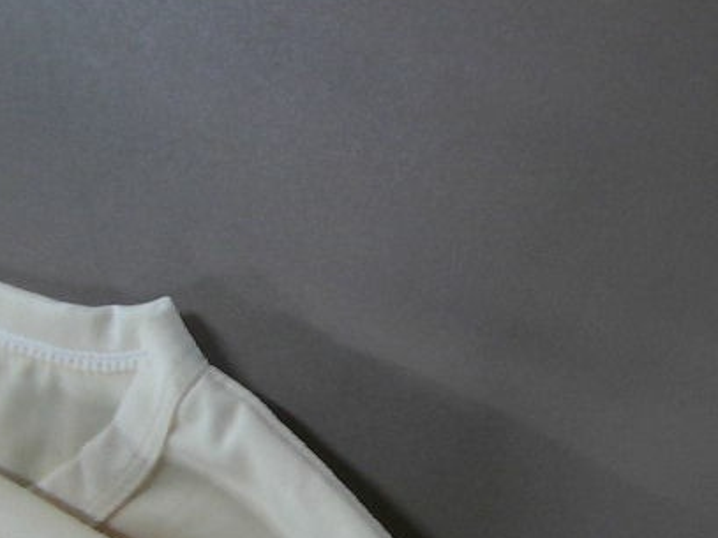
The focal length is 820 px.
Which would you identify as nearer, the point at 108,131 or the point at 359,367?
the point at 359,367

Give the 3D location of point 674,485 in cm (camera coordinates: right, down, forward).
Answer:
(6.9, 4.8, 17.3)

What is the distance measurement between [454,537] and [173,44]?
13.8 cm

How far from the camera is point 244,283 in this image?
20.1 centimetres

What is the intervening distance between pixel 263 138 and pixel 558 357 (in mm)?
88

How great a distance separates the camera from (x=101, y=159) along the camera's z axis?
0.698 ft

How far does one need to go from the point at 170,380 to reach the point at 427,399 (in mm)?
63

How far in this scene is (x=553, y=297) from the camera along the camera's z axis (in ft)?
0.598

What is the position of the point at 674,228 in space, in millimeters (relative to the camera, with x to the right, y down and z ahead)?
(70, -9, 177)

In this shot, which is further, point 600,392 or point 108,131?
point 108,131

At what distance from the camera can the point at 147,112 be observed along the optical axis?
210 millimetres

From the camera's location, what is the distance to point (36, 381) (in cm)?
21.2

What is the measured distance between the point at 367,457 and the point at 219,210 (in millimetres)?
70

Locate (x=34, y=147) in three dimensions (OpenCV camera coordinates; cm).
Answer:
(-8.3, -3.1, 21.8)

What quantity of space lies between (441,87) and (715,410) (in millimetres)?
95

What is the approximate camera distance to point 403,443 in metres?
0.189

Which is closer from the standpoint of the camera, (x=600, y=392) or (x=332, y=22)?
(x=600, y=392)

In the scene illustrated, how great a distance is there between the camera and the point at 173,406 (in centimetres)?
19.8

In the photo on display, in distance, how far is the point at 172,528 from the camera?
0.645 ft

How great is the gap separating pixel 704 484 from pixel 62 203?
16.9cm

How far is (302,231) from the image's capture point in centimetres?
19.8
